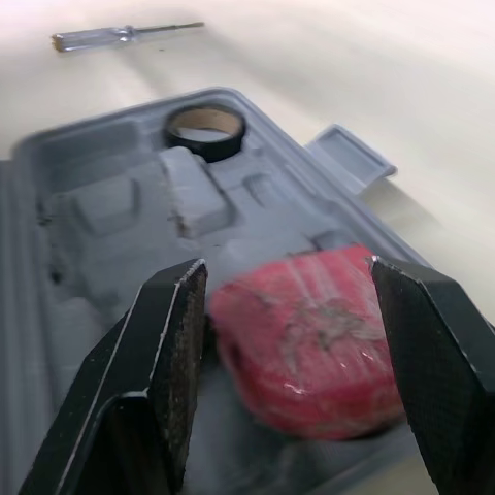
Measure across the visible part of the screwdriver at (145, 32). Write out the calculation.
Actual span ≈ 12.7 cm
Opposite edges: (53, 43), (203, 26)
Span in pixels = sqrt((203 - 53)^2 + (43 - 26)^2) = 151 px
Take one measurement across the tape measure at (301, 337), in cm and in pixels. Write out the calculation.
Actual span ≈ 5.2 cm
Opposite edges: (285, 259), (322, 438)
Span in pixels = sqrt((322 - 285)^2 + (438 - 259)^2) = 183 px
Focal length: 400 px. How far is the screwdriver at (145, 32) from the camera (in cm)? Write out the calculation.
Distance = focal length * actual span / span in pixels = 400 * 12.7 / 151 = 33.6 cm
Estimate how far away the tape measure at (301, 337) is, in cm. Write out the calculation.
Distance = focal length * actual span / span in pixels = 400 * 5.2 / 183 = 11.4 cm
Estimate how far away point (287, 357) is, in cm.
10.4
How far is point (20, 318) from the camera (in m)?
0.123
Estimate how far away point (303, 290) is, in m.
0.119
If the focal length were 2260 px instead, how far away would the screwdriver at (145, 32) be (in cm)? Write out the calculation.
Distance = focal length * actual span / span in pixels = 2260 * 12.7 / 151 = 190.1 cm
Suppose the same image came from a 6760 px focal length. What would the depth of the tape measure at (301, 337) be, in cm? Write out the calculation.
Distance = focal length * actual span / span in pixels = 6760 * 5.2 / 183 = 192.1 cm
